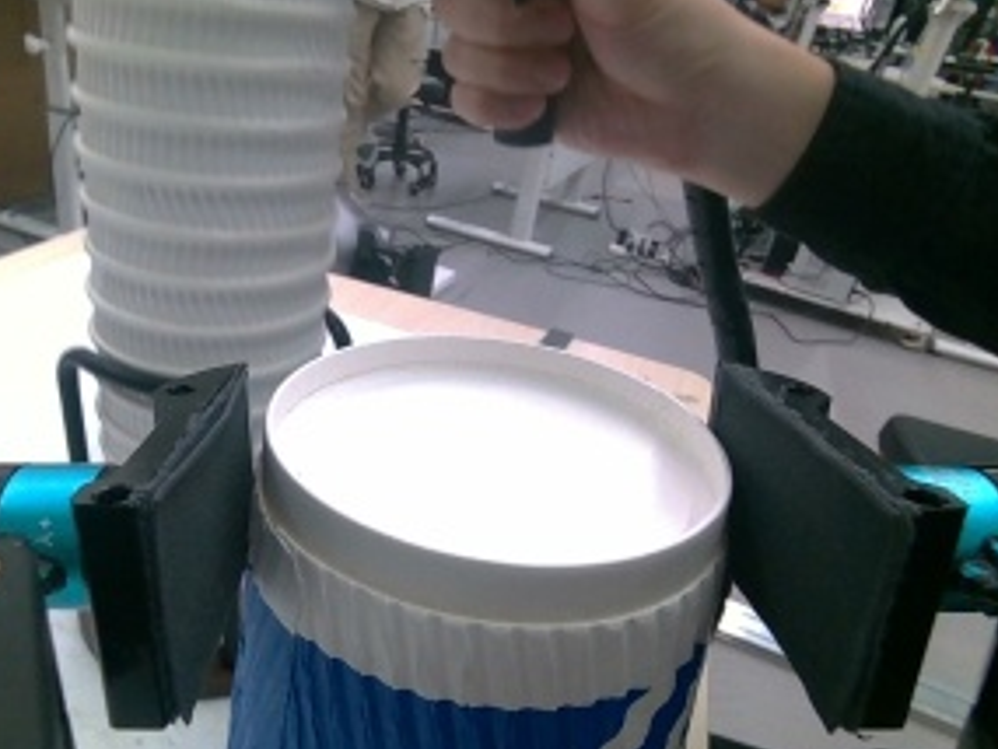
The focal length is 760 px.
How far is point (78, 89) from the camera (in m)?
0.208
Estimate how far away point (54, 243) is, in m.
0.646
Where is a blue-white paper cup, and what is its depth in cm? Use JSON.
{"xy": [481, 586], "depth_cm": 7.5}
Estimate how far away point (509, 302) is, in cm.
244.8
